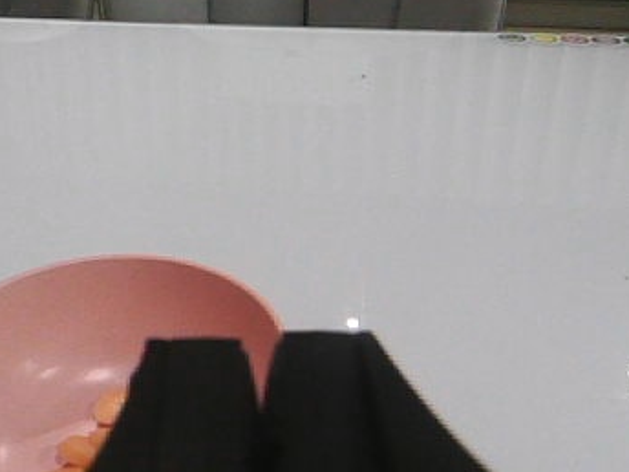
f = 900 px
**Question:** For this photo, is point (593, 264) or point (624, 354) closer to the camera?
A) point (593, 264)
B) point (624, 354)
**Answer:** B) point (624, 354)

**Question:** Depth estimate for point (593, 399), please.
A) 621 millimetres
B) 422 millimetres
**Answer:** B) 422 millimetres

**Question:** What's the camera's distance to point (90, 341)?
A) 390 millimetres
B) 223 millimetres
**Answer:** A) 390 millimetres

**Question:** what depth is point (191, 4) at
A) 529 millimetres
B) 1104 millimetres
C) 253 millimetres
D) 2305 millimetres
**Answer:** B) 1104 millimetres

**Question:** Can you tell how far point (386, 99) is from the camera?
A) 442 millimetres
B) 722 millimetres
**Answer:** B) 722 millimetres

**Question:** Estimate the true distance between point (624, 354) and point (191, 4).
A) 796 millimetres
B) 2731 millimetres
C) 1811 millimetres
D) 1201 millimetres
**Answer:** A) 796 millimetres

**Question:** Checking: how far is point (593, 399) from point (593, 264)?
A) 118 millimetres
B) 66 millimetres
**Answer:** A) 118 millimetres

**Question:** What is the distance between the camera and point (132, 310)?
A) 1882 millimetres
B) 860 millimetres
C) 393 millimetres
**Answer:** C) 393 millimetres

